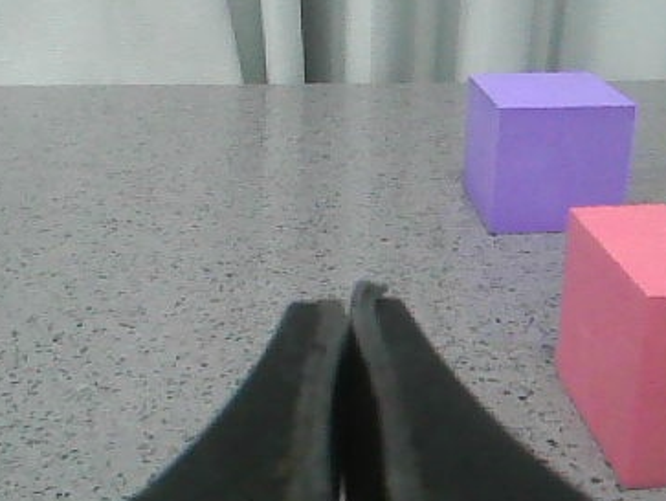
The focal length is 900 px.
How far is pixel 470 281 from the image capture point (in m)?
0.36

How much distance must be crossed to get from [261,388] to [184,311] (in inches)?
9.91

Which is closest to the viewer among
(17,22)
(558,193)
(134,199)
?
(558,193)

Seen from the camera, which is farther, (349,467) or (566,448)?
(566,448)

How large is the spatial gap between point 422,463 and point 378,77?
0.60m

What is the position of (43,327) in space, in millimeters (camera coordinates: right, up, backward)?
(-104, -27, -332)

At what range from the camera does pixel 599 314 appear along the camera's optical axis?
264 mm

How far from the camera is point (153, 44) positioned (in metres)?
0.63

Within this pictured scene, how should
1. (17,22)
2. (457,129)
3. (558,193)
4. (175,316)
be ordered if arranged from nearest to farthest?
(175,316) < (558,193) < (457,129) < (17,22)

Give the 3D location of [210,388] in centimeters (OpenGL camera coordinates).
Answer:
(-3.9, -4.4, -29.6)

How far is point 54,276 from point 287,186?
13.4 centimetres

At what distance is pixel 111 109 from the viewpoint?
22.93 inches

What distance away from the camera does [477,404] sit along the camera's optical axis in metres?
0.09

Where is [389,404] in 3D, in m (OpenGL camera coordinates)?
(0.006, -0.015, -0.091)

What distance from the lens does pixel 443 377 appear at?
0.323ft

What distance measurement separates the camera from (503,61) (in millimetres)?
656

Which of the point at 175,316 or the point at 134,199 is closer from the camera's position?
the point at 175,316

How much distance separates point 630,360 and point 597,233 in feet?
0.13

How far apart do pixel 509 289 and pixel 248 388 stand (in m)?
0.27

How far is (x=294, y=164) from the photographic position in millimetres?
490

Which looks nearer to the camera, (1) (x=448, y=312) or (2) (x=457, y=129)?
(1) (x=448, y=312)

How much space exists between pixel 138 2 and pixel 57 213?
0.806 ft

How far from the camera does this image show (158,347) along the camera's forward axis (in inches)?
12.56
